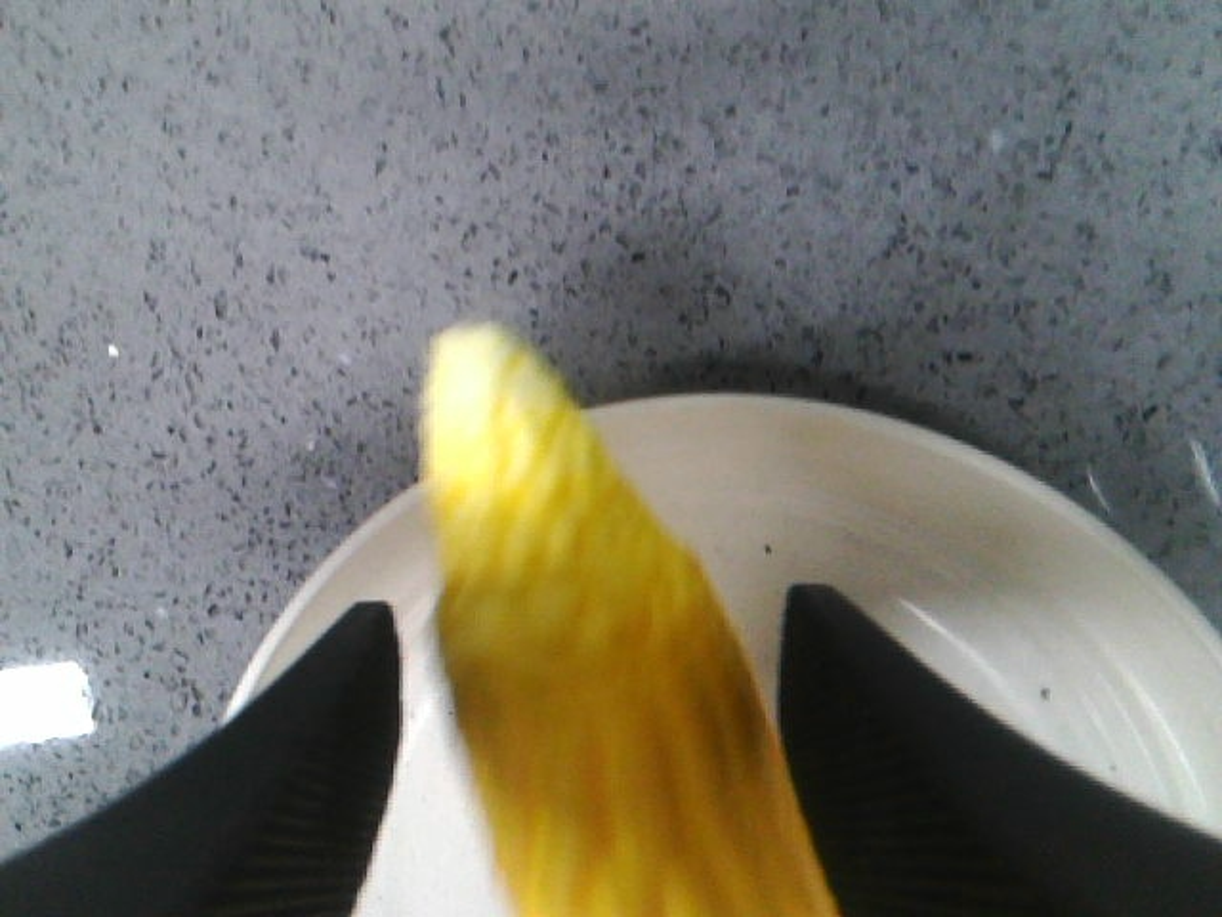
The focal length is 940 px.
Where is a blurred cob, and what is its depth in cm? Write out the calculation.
Position in the image: (594, 669)
Edge pixels: (450, 690), (717, 597)
Size in pixels = √((717 − 450)² + (690 − 597)²) = 283 px
True size ≈ 3.4 cm
Distance from the camera = focal length × true size / size in pixels = 940 × 3.4 / 283 = 11.3 cm
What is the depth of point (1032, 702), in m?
0.172
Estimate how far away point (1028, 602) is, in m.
0.169
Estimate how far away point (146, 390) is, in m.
0.207
